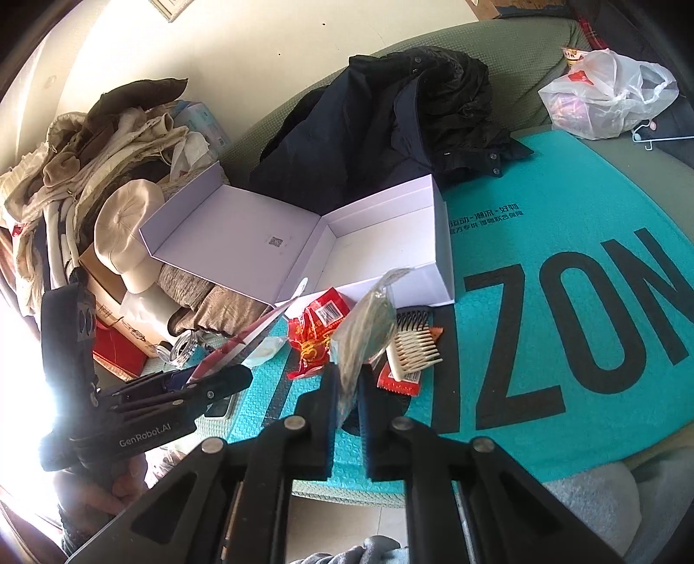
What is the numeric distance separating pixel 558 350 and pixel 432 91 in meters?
0.47

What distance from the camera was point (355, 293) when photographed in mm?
297

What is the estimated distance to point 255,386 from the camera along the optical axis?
34.7 cm

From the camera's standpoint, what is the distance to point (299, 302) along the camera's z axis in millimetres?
336

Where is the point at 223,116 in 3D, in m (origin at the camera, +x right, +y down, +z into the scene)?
(-0.446, -0.673, 0.730)

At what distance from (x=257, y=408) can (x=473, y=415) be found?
0.26m

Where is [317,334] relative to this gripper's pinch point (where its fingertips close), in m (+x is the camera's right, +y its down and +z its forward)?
(-0.034, 0.005, 0.189)

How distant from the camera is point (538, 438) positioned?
0.14 meters

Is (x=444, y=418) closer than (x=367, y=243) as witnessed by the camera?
Yes

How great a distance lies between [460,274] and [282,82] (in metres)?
0.84

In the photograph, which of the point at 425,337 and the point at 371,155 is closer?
the point at 425,337

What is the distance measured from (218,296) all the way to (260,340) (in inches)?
13.87

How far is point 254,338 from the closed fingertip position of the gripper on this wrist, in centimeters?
7.9

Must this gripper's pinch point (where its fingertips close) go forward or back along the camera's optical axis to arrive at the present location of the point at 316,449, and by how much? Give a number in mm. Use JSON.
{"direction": "back", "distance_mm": 61}

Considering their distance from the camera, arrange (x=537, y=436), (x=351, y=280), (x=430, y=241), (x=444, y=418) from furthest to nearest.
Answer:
(x=351, y=280) > (x=430, y=241) > (x=444, y=418) > (x=537, y=436)

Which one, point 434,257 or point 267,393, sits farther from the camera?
point 267,393

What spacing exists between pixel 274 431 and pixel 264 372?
1.022 feet

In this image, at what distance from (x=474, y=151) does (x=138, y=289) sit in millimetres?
716

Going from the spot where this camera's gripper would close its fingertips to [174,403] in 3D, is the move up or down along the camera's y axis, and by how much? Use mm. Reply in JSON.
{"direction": "down", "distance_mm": 21}

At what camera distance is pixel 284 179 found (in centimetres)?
45.0

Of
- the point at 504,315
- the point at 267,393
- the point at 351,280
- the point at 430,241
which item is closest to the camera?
the point at 504,315

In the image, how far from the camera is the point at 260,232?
16.79 inches

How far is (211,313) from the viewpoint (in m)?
0.48

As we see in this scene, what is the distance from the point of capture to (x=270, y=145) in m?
0.61

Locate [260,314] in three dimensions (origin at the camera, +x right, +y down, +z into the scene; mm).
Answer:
(-157, 27, 477)

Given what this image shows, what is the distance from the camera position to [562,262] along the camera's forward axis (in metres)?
0.22

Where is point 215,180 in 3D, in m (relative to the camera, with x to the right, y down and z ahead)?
(-0.258, -0.239, 0.450)
